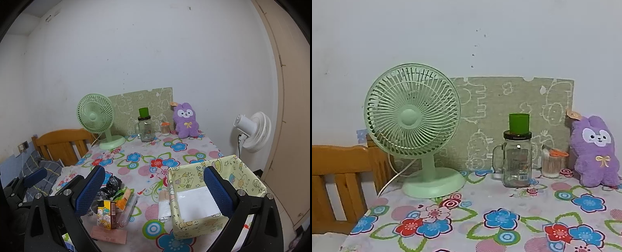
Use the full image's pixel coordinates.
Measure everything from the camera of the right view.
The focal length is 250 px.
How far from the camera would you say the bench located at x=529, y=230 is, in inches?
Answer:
17.0 in from the camera.
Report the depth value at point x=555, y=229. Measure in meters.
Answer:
Approximately 0.426 m.
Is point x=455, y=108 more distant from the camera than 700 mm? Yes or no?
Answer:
No.
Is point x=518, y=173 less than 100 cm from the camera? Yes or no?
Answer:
Yes.
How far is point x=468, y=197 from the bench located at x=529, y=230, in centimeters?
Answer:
19.8 cm
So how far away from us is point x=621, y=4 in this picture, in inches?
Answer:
Depth: 25.2 in.
